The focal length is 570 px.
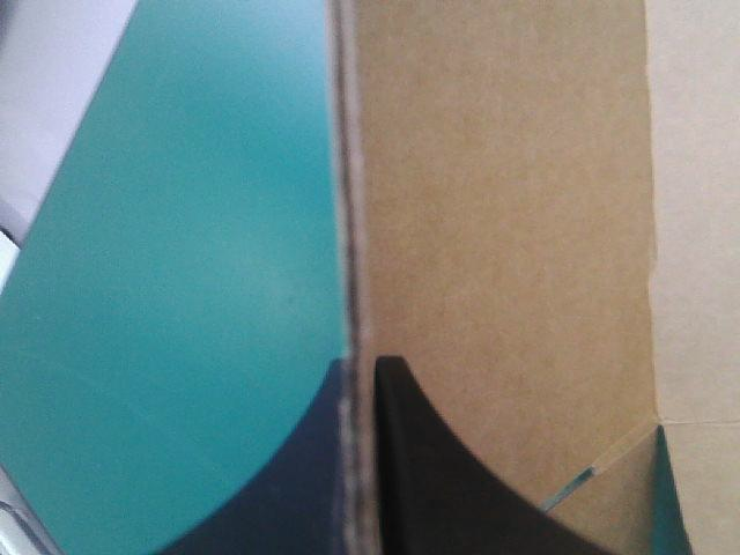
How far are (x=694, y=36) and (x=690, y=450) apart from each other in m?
0.198

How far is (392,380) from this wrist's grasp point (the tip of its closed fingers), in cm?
1.9

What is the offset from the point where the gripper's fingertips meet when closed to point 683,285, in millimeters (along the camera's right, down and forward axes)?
(151, -14, 158)

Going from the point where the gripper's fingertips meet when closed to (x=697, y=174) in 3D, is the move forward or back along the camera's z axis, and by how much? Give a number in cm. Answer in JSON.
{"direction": "forward", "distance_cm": 15.2}

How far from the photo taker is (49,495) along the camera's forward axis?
19.66 inches

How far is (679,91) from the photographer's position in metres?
0.273

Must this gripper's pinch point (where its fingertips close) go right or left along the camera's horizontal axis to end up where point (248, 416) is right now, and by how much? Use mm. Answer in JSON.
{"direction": "left", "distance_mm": 83}

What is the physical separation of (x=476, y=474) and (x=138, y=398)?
42.5 centimetres

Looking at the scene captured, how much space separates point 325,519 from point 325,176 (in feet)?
1.003

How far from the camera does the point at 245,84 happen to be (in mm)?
384

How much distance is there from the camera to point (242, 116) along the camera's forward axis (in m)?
0.386

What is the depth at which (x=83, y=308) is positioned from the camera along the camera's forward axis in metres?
0.466

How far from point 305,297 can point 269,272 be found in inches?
1.27

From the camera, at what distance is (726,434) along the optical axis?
0.275 m

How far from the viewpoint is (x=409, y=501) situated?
69 mm

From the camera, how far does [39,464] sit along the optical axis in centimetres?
50.3

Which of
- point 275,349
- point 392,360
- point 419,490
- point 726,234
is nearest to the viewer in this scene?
point 419,490

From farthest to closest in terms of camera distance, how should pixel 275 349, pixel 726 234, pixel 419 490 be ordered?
pixel 275 349
pixel 726 234
pixel 419 490

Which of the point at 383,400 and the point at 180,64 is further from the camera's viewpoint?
the point at 180,64

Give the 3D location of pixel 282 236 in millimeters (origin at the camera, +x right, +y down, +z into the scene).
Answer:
(-55, -8, 377)

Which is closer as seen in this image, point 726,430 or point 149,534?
point 726,430

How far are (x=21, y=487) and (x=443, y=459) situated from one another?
571 mm

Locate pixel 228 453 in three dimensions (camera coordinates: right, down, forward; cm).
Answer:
(-9.7, 14.6, 40.9)

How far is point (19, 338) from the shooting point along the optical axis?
506 mm

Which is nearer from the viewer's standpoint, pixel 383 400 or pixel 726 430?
pixel 383 400

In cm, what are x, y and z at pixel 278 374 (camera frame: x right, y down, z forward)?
(-5.9, 8.5, 38.7)

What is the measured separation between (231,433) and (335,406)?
34.2 cm
